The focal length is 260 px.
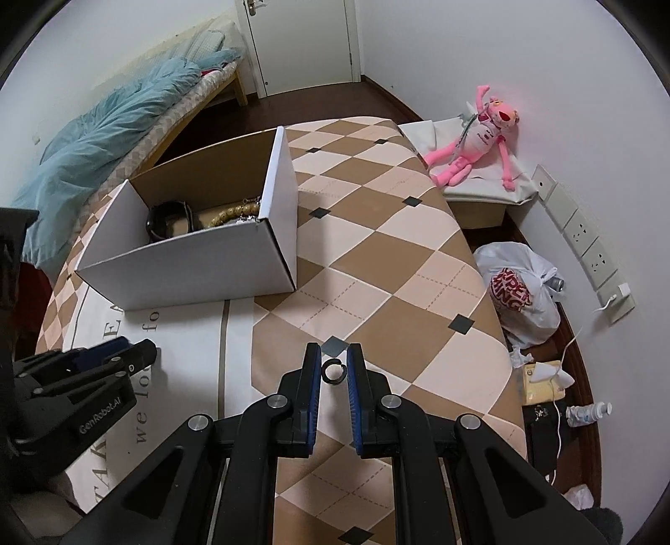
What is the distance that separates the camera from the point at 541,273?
0.45m

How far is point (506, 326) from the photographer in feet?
1.72

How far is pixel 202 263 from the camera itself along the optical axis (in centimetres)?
14.3

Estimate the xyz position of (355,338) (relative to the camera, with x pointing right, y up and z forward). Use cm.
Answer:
(1.4, -3.3, 15.7)

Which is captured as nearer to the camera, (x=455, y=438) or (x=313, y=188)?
(x=455, y=438)

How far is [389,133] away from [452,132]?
63.3 centimetres

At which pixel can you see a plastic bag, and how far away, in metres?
[524,293], 0.430 metres

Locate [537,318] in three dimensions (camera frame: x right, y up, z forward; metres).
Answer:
(0.459, -0.075, 0.442)

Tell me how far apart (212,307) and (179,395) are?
0.07 metres

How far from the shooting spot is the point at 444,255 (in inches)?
7.14

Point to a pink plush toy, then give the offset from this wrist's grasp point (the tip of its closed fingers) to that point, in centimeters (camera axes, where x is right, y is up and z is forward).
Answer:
(478, 134), offset (41.4, 46.8, 43.2)

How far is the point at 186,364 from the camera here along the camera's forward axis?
157 mm

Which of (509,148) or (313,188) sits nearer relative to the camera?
(313,188)

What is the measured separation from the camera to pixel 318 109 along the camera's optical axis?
1.45m

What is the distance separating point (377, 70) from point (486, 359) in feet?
6.96

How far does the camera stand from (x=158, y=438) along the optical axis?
127 millimetres

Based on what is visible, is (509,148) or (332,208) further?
(509,148)

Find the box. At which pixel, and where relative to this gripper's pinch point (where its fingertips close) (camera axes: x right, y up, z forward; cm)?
(189,268), offset (-9.2, 4.7, 1.6)

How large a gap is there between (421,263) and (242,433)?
6.37 inches

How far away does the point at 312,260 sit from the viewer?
193 mm
